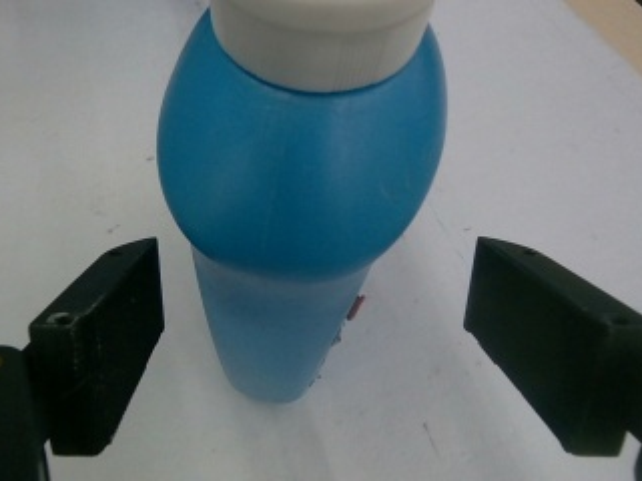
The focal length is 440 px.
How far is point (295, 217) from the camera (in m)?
0.07
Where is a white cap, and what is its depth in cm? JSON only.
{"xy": [317, 45], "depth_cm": 5.6}
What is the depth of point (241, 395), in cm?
20.8
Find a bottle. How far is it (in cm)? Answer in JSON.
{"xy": [301, 115], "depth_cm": 6.3}
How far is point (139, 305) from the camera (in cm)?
8.7
